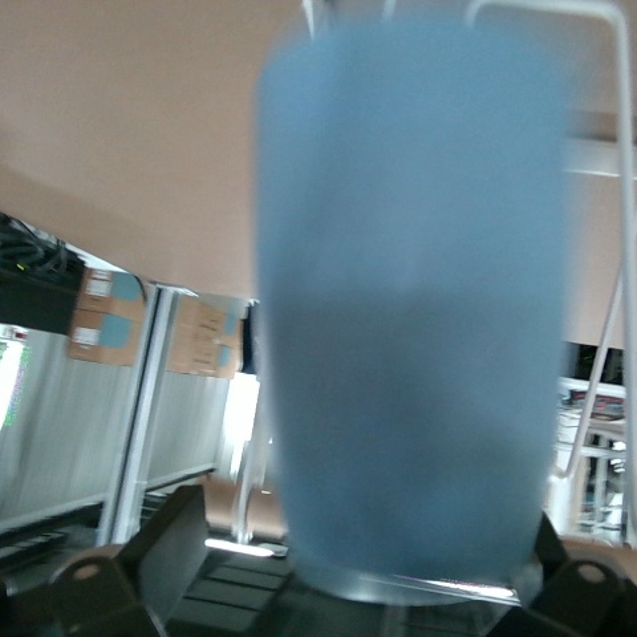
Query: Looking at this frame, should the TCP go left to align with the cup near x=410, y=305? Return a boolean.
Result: false
